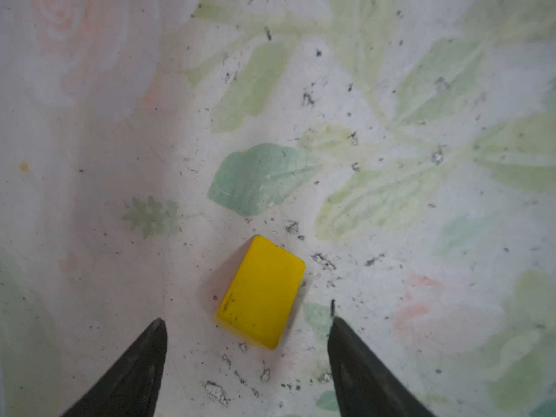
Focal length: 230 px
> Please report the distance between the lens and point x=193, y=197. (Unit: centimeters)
11.6 centimeters
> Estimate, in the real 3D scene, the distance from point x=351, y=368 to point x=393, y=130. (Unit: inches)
3.4 inches
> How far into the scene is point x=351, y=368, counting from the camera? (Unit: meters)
0.082 meters
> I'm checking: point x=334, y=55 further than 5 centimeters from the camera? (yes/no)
yes
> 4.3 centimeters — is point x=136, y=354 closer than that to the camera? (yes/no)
no
